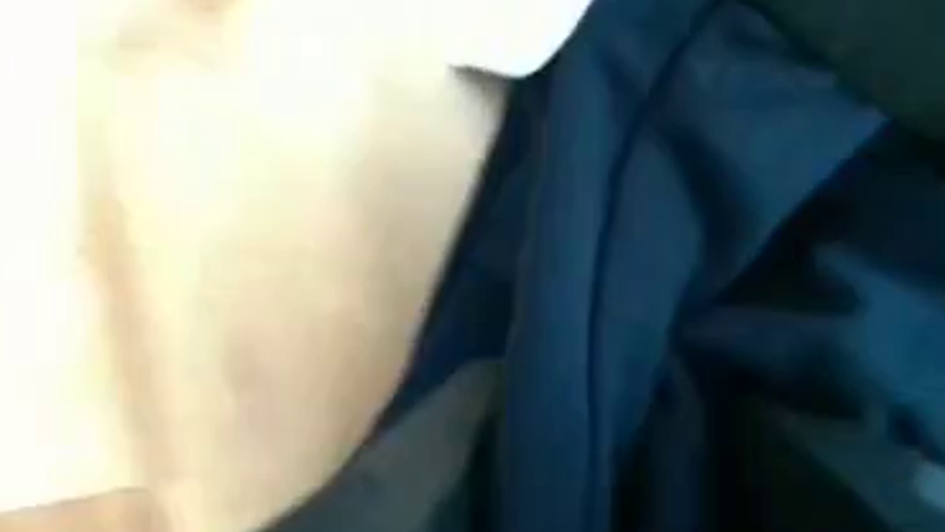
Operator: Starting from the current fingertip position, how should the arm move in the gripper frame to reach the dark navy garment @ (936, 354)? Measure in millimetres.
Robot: 40 millimetres right, 7 millimetres up and 3 millimetres back, relative to the hand.
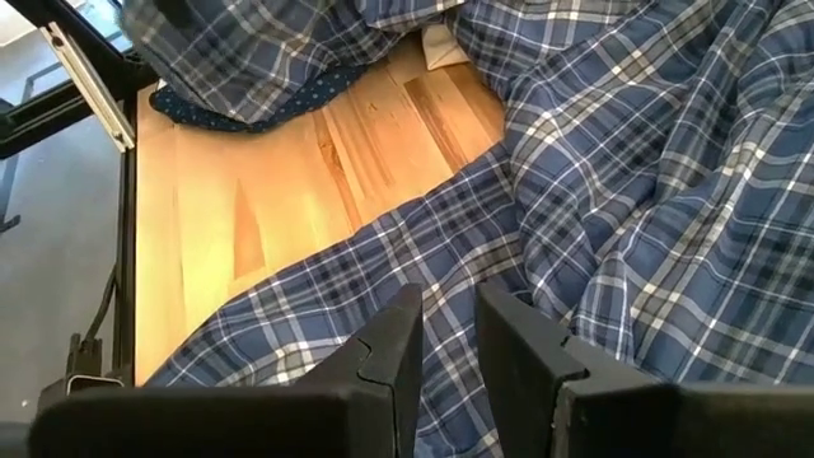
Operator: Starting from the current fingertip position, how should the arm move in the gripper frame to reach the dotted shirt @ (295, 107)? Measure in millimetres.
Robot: 135 millimetres left, 25 millimetres up and 358 millimetres forward, relative to the hand.
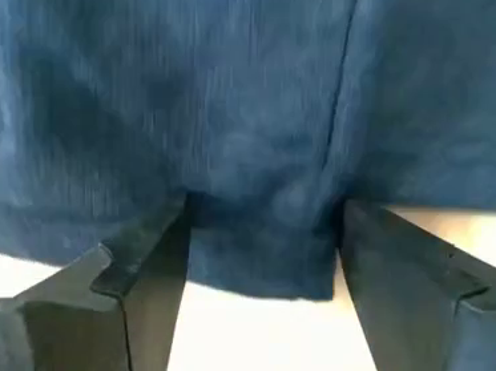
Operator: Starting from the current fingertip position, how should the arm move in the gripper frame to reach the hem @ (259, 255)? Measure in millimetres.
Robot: 2 millimetres left, 11 millimetres down and 2 millimetres back, relative to the hand.
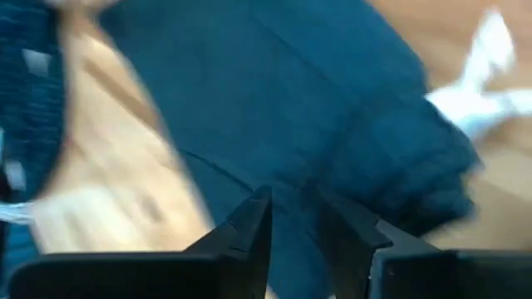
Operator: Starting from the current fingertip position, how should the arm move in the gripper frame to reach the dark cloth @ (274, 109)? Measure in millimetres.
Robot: 7 millimetres left, 21 millimetres up and 70 millimetres forward, relative to the hand.
